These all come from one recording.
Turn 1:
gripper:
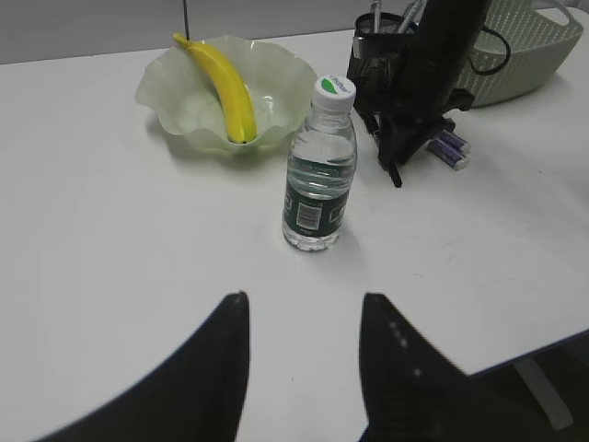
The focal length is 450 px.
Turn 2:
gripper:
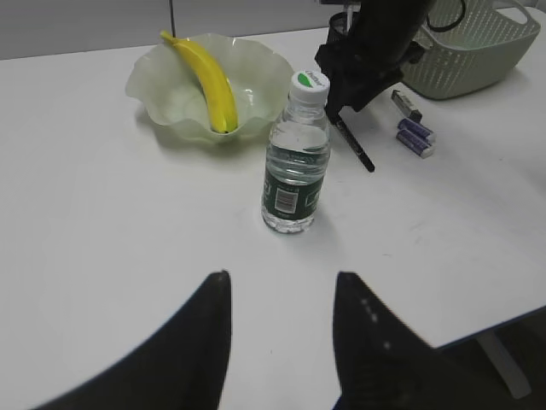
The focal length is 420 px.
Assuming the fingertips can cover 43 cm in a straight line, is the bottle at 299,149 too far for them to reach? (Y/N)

N.

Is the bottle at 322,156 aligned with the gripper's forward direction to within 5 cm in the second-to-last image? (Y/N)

Y.

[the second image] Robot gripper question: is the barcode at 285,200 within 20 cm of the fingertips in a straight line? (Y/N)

N.

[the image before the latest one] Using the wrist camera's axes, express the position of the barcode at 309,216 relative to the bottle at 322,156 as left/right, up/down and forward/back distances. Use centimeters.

Left: 0.9 cm; down: 4.8 cm; forward: 4.1 cm.

